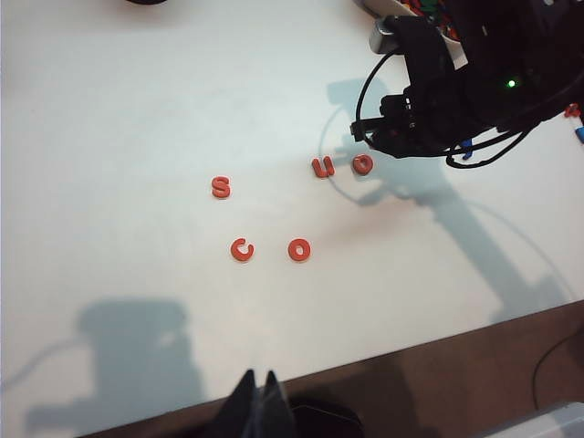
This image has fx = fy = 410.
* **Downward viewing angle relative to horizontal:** 69°
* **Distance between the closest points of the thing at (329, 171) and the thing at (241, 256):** 0.12m
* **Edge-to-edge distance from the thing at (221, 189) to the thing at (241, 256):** 0.05m
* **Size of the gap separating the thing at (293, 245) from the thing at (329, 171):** 0.08m
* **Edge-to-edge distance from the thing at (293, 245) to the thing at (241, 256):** 0.04m
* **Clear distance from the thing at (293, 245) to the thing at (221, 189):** 0.09m
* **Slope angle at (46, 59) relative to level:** 0°
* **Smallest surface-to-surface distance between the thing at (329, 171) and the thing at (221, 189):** 0.10m
